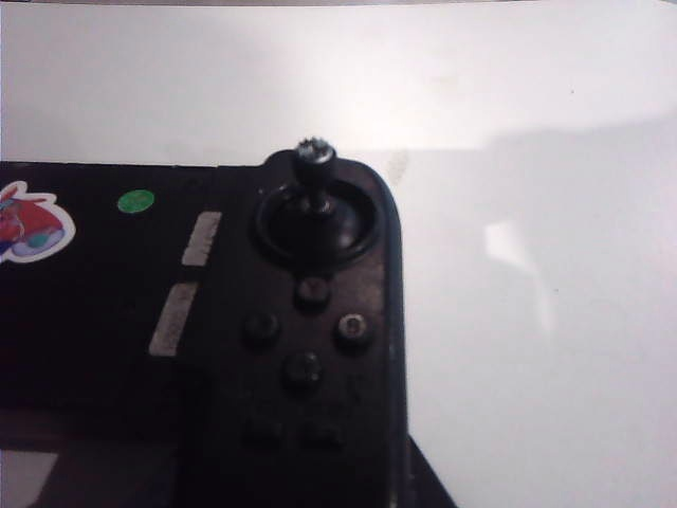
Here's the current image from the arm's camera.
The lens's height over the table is 5.2 inches.
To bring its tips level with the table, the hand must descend 1.3 inches.
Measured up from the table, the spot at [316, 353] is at 1.9 inches.
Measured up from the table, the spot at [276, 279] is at 1.8 inches.
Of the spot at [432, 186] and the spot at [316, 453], the spot at [432, 186] is lower.
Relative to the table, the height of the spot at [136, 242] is 1.2 inches.
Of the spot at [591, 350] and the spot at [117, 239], the spot at [117, 239] is higher.
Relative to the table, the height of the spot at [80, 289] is 1.2 inches.
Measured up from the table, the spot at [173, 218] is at 1.1 inches.
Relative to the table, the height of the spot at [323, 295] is 1.9 inches.
